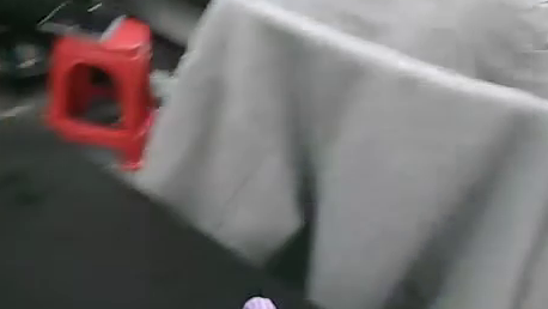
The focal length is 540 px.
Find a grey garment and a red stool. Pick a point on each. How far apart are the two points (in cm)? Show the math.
Grey garment: pixel (444, 181), depth ≈ 64.9 cm
Red stool: pixel (120, 55), depth ≈ 161.7 cm
Gap in the image plane ≈ 84.2 cm
Depth gap = 161.7 − 64.9 = 96.8 cm
Total distance = √(gap in the image plane² + depth gap²) = √(84.2² + 96.8²) = 128.3 cm
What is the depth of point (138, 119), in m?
1.759
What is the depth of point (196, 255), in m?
0.601
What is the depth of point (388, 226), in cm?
69.0
